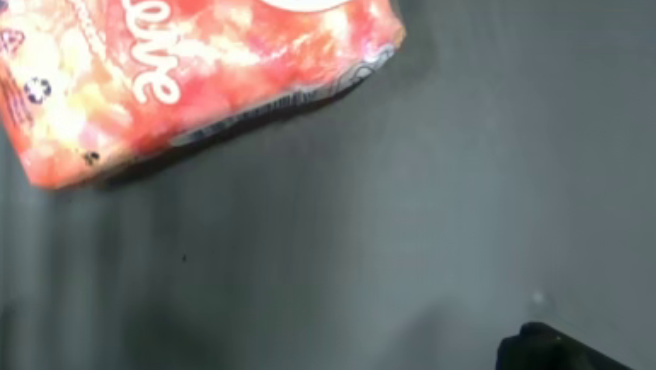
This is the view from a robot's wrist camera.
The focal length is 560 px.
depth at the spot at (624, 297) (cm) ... 14.0
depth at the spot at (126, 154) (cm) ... 9.7
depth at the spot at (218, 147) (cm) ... 12.3
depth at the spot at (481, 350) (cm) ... 13.7
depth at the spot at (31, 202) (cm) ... 11.9
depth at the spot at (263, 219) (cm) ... 12.7
